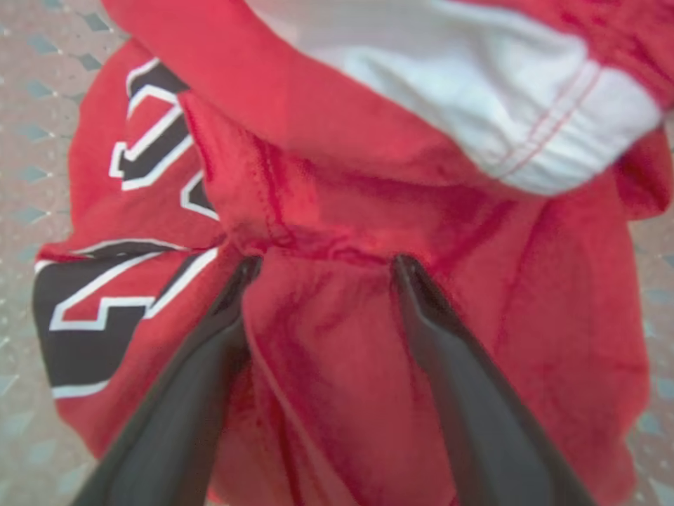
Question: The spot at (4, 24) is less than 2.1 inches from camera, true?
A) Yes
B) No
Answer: B

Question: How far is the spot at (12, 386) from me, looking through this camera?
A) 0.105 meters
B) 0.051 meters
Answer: A

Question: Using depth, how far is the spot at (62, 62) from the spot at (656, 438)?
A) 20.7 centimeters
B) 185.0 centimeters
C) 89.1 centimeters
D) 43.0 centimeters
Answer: A

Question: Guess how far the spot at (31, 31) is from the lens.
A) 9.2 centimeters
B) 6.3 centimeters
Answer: A

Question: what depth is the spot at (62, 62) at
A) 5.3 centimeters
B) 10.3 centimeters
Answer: B

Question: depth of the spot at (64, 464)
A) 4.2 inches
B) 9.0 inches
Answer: A

